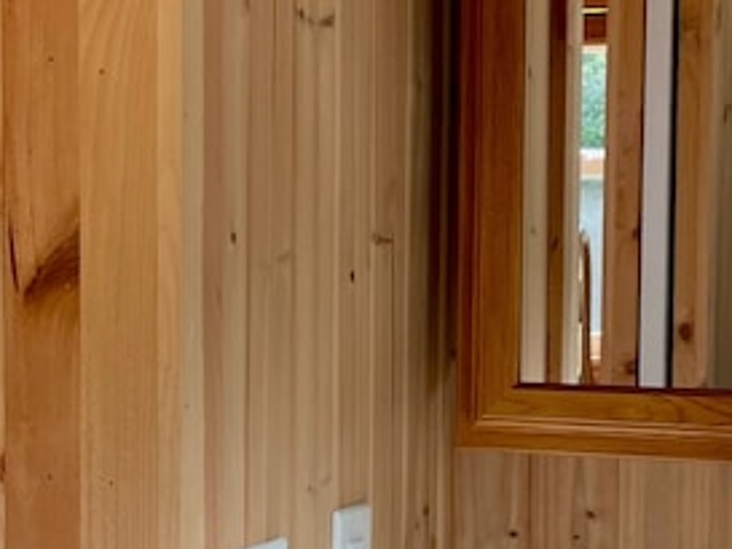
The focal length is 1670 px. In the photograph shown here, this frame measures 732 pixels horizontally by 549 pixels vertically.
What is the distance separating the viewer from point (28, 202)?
1360 mm

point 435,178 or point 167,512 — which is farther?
point 435,178

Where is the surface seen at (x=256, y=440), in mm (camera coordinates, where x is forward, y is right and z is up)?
(1437, -95, -143)

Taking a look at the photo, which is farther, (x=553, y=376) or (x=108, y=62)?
(x=553, y=376)

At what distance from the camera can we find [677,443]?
65.7 inches

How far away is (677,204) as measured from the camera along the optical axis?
5.54ft

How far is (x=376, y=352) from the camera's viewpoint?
169cm

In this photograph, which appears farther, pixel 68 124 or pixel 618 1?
pixel 618 1

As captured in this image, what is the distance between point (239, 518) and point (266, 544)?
0.06 metres

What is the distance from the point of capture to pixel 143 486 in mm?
1308

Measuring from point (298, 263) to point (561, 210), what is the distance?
343mm

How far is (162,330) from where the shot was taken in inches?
51.1

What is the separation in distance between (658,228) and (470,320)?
21cm

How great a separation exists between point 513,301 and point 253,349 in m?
0.39

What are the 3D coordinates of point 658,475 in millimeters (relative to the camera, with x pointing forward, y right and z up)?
(1833, 318, -219)

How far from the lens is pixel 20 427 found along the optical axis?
1361mm

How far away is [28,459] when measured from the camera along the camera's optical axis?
1358 millimetres

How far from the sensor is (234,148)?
4.54ft

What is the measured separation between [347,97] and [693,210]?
0.37 metres

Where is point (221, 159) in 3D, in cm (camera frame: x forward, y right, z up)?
(136, -12, 9)

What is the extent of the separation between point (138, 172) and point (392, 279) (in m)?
0.48
